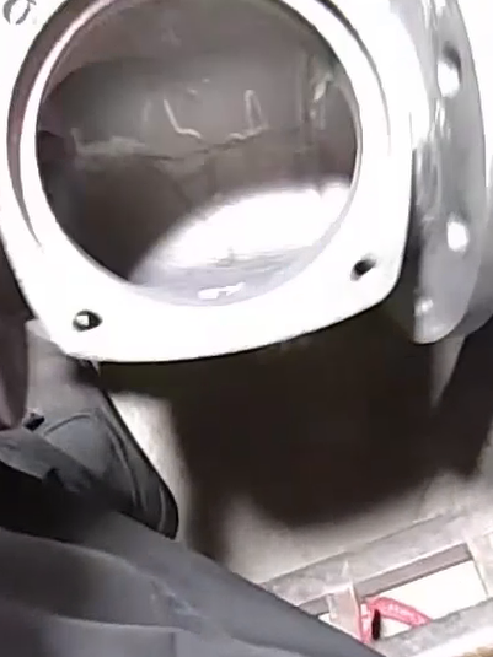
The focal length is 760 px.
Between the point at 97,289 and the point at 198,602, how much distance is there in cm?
17.6

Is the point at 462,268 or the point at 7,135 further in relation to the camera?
the point at 462,268

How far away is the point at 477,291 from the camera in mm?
297

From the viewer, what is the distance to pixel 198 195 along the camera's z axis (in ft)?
1.306

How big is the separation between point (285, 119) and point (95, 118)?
97mm

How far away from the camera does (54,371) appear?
2.168 feet

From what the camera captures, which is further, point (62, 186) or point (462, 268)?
point (62, 186)

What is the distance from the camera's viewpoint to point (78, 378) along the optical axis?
0.659 m

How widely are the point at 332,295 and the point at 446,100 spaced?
0.087m

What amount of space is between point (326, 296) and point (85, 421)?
0.353 m

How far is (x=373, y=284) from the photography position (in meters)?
0.305

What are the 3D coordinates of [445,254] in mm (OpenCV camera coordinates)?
(84, -31, 315)

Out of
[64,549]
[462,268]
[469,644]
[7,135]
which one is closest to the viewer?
[7,135]

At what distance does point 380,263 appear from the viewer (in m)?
0.303

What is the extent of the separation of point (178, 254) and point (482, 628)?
0.269 m

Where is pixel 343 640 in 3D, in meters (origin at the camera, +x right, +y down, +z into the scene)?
(0.052, 0.166, 0.408)

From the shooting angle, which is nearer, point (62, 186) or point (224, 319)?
point (224, 319)

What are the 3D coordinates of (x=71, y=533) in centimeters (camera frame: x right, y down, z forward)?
(-8.5, 10.0, 37.6)

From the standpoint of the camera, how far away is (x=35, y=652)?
0.982 feet

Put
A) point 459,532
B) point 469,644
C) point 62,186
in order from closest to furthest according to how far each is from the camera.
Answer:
point 62,186, point 469,644, point 459,532

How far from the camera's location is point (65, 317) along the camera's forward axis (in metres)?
0.285

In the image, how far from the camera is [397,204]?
0.976ft

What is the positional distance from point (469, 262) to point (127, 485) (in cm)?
39.5
